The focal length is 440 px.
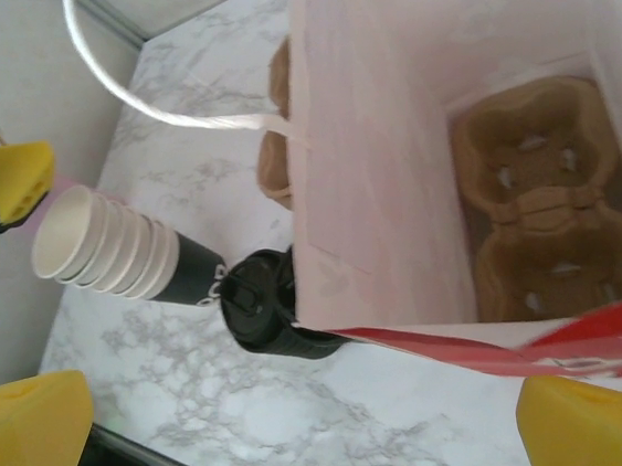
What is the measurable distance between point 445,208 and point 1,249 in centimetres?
74.9

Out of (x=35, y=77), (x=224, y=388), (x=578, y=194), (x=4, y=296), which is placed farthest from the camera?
(x=35, y=77)

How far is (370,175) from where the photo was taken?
0.204m

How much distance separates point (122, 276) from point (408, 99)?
293 millimetres

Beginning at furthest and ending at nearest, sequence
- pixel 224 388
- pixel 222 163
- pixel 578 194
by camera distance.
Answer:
pixel 222 163
pixel 224 388
pixel 578 194

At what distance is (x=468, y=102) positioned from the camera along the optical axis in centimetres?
35.6

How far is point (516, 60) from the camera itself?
31.6 cm

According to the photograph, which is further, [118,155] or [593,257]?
[118,155]

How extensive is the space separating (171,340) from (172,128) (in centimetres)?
35.7

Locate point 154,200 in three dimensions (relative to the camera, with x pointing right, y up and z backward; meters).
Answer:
(-0.246, 0.051, -0.675)

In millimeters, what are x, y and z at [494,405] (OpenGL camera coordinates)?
(134, -127, -321)

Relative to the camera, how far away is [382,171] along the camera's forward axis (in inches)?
8.58

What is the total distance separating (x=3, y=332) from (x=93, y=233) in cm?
52.5

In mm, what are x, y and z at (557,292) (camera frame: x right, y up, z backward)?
(179, -43, -319)

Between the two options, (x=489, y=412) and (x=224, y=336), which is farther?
(x=224, y=336)

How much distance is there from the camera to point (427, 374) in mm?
356

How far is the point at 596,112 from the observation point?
0.302 meters

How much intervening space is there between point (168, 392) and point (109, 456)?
0.110 metres

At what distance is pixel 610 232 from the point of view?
11.05 inches

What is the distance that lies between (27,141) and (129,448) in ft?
1.862

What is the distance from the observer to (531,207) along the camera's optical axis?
12.02 inches

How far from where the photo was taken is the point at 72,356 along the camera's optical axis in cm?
67.0

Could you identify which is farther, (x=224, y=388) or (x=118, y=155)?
(x=118, y=155)
